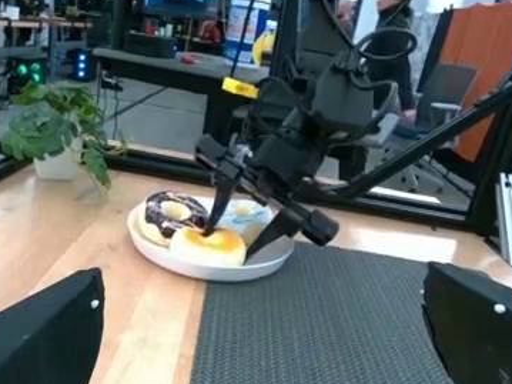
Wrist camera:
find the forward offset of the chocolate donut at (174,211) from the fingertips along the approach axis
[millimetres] 408mm
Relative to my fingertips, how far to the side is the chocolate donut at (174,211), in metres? left 0.062m
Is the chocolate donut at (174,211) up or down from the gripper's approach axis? down
